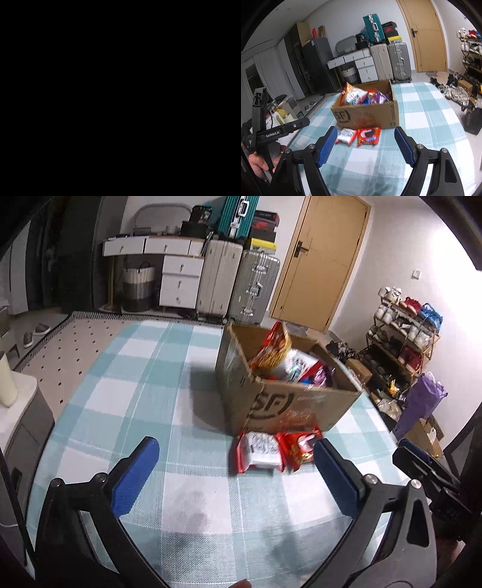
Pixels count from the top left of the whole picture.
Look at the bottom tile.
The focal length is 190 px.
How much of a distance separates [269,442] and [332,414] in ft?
0.45

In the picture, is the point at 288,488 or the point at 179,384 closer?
the point at 288,488

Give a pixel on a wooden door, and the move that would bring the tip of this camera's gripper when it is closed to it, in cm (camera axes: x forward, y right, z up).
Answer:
(325, 257), offset (194.9, 135.7, 201.8)

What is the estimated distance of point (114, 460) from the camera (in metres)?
0.21

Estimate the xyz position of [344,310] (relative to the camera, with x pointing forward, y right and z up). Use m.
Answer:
(2.632, 1.876, 1.322)

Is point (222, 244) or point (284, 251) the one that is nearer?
point (222, 244)

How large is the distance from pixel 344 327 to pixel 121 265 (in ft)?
11.25

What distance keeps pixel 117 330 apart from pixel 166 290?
2.268 ft

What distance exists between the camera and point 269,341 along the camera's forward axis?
290mm

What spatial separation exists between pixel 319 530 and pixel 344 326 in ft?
10.64

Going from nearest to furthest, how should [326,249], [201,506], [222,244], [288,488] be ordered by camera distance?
[201,506] < [288,488] < [222,244] < [326,249]

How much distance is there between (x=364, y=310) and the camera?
7.134 ft

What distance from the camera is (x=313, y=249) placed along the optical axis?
6.594ft

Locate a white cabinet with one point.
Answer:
[21,407]

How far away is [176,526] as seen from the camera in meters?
0.18

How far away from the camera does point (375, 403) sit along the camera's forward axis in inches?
43.43

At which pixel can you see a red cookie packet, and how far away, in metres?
(296, 446), 0.288 metres

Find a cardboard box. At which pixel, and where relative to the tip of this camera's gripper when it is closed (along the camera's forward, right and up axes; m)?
(289, 404), offset (0.140, 0.079, 0.008)

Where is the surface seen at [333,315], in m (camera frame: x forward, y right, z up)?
(2.803, 1.707, 1.259)

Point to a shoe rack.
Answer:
(404,338)

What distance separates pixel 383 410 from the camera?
3.577 feet

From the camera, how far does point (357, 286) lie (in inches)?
88.99

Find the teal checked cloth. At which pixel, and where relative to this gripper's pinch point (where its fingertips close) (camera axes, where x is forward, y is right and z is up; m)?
(151,392), offset (0.206, -0.168, 0.023)
